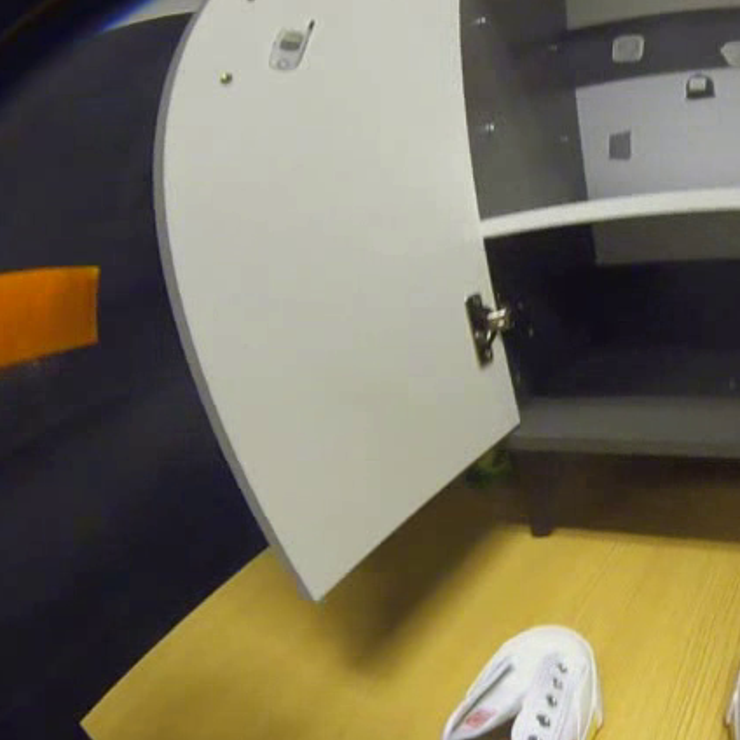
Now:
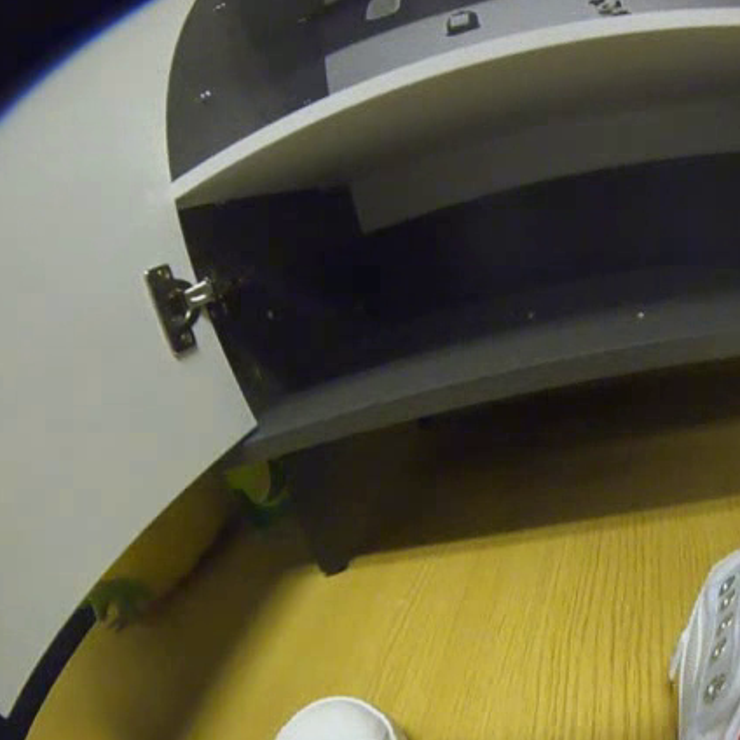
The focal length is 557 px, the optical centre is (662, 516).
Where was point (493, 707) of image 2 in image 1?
[652, 655]
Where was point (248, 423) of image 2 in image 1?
[514, 421]
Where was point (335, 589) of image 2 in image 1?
[540, 548]
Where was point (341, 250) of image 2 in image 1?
[583, 280]
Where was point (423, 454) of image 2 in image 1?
[617, 459]
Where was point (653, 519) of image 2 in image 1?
out of view
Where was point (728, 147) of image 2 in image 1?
out of view
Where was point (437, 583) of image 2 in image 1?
[623, 565]
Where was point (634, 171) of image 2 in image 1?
out of view
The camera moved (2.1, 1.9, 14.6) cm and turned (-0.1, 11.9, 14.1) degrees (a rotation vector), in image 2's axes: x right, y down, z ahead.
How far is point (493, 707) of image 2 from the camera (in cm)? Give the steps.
In image 1: (652, 655)
Lens distortion: too large to triangulate
Estimated depth ≈ 24.4 cm
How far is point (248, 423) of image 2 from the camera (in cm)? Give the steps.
In image 1: (514, 421)
Lens distortion: too large to triangulate
Estimated depth ≈ 26.7 cm
